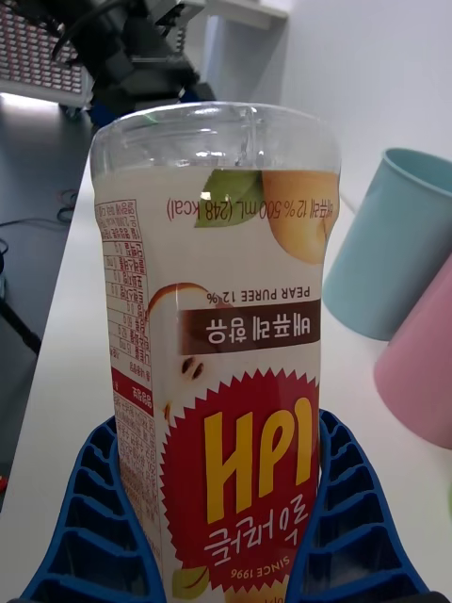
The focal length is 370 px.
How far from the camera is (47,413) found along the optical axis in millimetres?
340

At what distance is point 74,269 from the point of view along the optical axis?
19.24 inches

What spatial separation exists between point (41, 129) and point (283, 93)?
270.4 centimetres

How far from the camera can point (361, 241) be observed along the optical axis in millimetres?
491

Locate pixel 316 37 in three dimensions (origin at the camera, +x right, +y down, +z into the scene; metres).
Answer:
(0.292, -0.823, 1.126)

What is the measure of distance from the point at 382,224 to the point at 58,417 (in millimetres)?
420

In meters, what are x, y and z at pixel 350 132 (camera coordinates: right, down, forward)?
(0.326, -0.436, 0.931)

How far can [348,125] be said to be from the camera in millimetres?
937

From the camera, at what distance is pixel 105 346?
41.1 cm

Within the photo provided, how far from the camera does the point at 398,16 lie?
786 mm

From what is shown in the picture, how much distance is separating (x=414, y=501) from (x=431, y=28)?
822 mm

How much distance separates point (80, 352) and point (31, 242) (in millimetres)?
1943

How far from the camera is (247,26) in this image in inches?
71.30

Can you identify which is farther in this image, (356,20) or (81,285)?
(356,20)

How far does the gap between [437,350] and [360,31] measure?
91.4 cm

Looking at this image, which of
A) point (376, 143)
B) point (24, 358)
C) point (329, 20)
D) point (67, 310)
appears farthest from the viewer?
point (24, 358)

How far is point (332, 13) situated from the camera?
104.8 cm

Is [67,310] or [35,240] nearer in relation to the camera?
[67,310]

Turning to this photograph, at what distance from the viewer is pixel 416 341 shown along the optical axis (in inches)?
15.79

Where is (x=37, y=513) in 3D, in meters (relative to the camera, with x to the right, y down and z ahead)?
(-0.141, 0.160, 0.279)

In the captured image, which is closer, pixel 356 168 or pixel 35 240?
pixel 356 168

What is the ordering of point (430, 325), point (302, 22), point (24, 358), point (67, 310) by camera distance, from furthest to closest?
point (24, 358) → point (302, 22) → point (67, 310) → point (430, 325)

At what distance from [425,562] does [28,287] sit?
1889 mm
